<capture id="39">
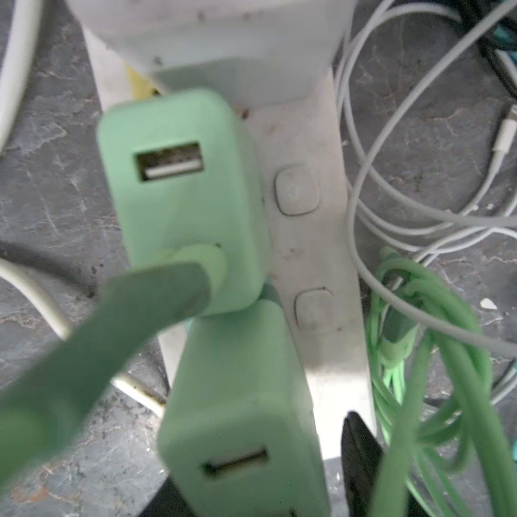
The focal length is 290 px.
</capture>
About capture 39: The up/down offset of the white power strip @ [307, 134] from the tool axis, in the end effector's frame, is 79 mm up.
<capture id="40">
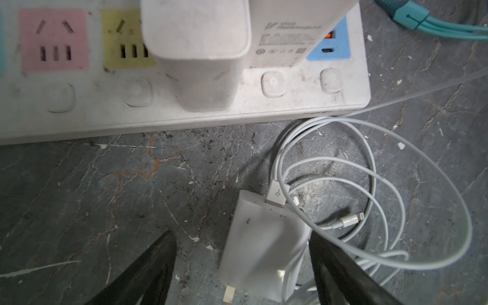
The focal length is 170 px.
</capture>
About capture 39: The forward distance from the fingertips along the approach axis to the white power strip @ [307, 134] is 44 mm.
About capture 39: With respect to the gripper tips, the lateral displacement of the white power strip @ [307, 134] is 8 mm right.
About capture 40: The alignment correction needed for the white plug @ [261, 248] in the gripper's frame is 12 mm right and 15 mm down.
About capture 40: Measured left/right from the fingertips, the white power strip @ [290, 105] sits 32 mm right.
